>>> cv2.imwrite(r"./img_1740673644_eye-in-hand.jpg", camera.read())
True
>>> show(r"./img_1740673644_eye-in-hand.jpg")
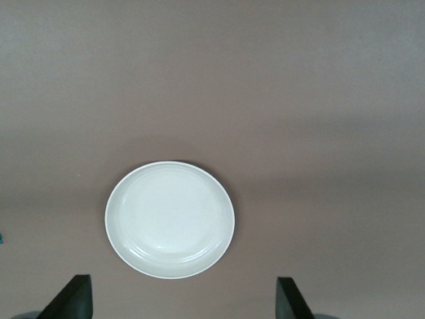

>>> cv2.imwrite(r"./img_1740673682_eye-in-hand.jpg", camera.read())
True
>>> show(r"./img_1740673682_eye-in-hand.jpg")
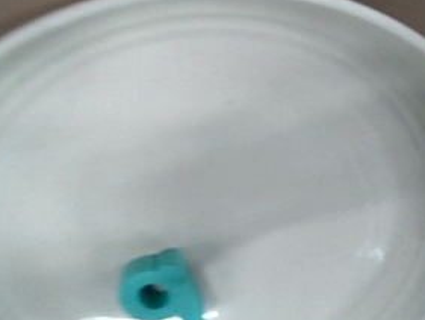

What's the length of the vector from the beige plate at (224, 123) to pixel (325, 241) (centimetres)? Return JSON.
{"result_cm": 6.1}

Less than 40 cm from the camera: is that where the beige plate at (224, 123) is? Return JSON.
{"result": true}

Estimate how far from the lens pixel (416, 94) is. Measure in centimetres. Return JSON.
{"result_cm": 17.0}

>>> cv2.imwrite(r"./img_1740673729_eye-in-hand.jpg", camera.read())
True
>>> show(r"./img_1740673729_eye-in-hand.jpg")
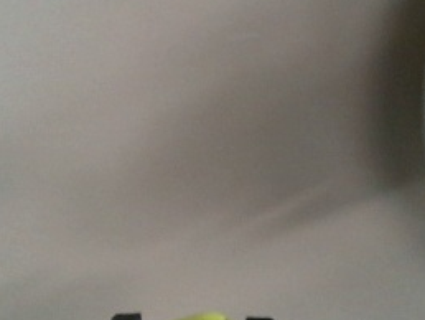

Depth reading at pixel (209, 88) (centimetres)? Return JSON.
{"result_cm": 21.7}

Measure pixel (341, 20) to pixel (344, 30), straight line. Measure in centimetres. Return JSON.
{"result_cm": 0.4}

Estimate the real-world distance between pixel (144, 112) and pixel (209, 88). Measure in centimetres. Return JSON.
{"result_cm": 2.4}

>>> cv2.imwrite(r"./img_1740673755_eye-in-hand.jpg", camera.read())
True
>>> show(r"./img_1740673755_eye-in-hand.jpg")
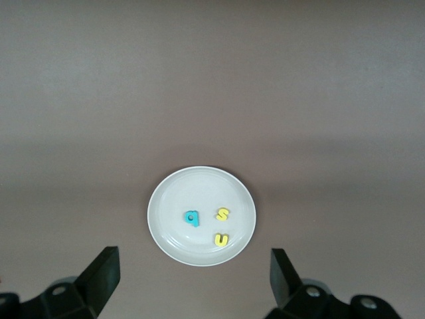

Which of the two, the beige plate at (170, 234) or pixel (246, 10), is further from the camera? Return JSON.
{"result": "beige plate at (170, 234)"}

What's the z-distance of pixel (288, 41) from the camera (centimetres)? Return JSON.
{"result_cm": 42.2}

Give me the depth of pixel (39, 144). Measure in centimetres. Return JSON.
{"result_cm": 46.6}

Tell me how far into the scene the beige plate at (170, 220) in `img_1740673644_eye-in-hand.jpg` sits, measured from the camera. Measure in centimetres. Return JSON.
{"result_cm": 50.0}

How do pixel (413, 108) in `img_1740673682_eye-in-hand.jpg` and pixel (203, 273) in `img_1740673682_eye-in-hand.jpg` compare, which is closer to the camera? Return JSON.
{"result": "pixel (413, 108) in `img_1740673682_eye-in-hand.jpg`"}

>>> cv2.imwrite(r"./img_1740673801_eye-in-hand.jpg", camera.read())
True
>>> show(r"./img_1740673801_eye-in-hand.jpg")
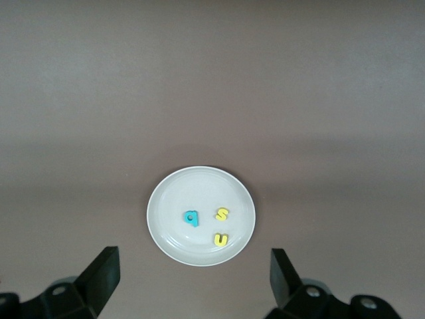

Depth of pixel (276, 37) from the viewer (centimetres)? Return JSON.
{"result_cm": 42.1}

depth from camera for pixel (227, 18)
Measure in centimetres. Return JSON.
{"result_cm": 41.6}

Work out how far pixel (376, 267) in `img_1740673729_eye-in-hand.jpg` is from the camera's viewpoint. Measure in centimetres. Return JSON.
{"result_cm": 25.5}

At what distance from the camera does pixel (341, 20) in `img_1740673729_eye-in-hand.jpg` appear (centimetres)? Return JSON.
{"result_cm": 21.2}

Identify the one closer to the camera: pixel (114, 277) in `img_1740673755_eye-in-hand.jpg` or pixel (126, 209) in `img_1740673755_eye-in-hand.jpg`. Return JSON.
{"result": "pixel (114, 277) in `img_1740673755_eye-in-hand.jpg`"}

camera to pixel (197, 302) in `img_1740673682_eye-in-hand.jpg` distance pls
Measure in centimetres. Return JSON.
{"result_cm": 20.3}

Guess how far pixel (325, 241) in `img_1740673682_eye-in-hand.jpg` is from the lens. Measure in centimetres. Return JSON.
{"result_cm": 20.5}

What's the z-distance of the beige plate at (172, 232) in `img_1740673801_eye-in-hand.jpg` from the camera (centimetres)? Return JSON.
{"result_cm": 49.3}

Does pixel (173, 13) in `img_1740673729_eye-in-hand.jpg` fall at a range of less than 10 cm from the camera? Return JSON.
{"result": false}

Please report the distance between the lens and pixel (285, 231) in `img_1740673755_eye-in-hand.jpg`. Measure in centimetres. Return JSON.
{"result_cm": 49.6}

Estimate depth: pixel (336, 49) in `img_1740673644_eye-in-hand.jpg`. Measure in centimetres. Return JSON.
{"result_cm": 44.9}

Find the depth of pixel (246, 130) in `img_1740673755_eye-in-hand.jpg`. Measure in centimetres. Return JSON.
{"result_cm": 45.5}

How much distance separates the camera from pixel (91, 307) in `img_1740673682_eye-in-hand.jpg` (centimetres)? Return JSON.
{"result_cm": 20.8}

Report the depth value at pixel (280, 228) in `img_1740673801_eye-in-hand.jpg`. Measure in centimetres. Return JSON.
{"result_cm": 49.4}

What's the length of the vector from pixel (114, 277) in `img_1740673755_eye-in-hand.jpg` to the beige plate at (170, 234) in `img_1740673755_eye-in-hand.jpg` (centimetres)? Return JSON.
{"result_cm": 36.0}

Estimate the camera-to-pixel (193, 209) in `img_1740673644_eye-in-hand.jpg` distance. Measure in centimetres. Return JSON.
{"result_cm": 49.7}

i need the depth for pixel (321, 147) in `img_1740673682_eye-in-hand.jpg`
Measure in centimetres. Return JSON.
{"result_cm": 18.5}

